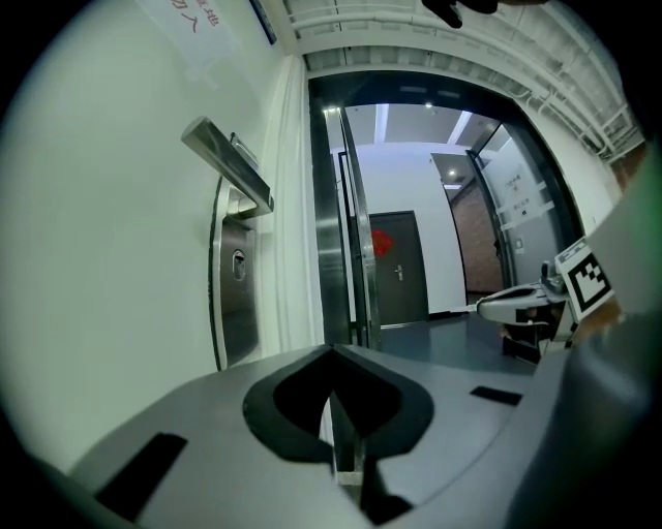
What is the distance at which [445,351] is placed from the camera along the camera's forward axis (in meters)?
1.452

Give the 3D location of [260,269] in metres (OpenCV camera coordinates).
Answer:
(-0.105, 0.003, 0.224)

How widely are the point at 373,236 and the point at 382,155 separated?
7.168ft

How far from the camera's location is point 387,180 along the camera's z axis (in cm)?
322.1

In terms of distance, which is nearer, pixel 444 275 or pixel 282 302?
pixel 282 302

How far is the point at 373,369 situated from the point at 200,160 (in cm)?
24.9

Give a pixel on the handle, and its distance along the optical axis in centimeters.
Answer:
(230, 166), 10.5 centimeters

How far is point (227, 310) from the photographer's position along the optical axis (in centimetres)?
15.4

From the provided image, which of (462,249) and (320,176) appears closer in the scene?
(320,176)

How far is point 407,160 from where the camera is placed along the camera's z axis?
3.180m

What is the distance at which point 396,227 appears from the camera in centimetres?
308.3

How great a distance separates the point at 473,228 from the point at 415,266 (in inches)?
68.85

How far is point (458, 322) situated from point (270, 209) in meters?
3.241

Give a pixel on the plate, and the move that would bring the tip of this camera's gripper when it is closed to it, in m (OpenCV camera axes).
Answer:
(236, 309), offset (-0.120, -0.002, 0.058)

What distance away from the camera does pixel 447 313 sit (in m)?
2.651

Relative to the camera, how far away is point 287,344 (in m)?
0.229

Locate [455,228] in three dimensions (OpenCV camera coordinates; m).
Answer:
(2.751, -0.833, 2.816)

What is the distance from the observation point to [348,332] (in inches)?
18.63

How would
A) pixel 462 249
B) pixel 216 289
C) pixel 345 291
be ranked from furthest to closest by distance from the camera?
pixel 462 249
pixel 345 291
pixel 216 289
